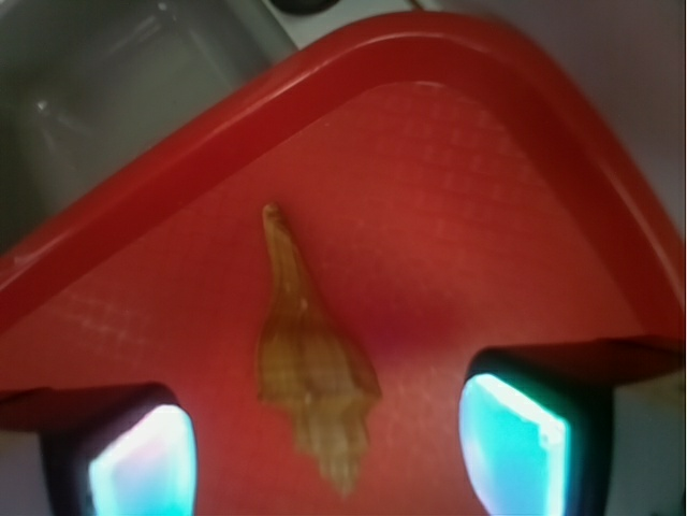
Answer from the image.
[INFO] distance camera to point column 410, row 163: 12.0 centimeters
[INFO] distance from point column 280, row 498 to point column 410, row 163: 11.7 centimeters
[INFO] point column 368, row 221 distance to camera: 11.9 centimeters
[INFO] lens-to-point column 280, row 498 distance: 10.9 centimeters
